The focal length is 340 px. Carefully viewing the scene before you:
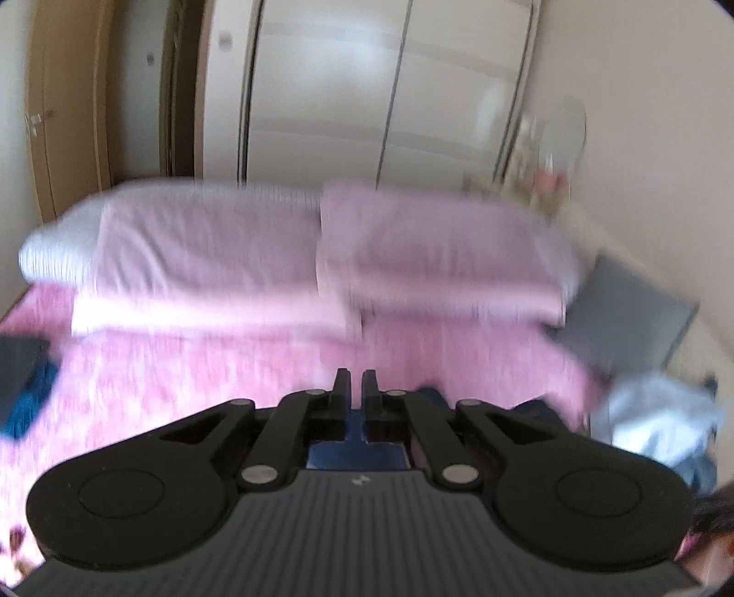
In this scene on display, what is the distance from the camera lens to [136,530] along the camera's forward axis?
3.8cm

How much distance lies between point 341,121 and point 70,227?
1.405 m

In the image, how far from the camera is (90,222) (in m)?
0.803

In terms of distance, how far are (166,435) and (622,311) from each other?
42.80 inches

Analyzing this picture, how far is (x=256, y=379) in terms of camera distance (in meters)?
0.661

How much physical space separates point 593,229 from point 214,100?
1.856m

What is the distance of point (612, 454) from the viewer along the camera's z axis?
0.056 meters

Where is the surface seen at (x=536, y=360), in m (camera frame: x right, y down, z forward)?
(0.484, 0.183, 0.850)

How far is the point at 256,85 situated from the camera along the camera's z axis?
57.89 inches

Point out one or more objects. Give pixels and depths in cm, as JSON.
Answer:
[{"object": "wardrobe", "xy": [367, 92], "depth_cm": 158.2}, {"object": "pink bed", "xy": [207, 368], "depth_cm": 65.0}]

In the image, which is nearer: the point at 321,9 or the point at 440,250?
the point at 440,250

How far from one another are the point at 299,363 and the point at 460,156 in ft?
5.288

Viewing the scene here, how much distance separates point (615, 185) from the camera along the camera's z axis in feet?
3.633

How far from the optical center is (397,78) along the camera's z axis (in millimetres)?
1543

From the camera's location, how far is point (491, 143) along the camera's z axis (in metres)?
1.774

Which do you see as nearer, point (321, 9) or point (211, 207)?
point (211, 207)

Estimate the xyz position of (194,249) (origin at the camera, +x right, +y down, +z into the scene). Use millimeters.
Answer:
(-398, -106, 746)

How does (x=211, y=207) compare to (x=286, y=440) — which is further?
(x=211, y=207)
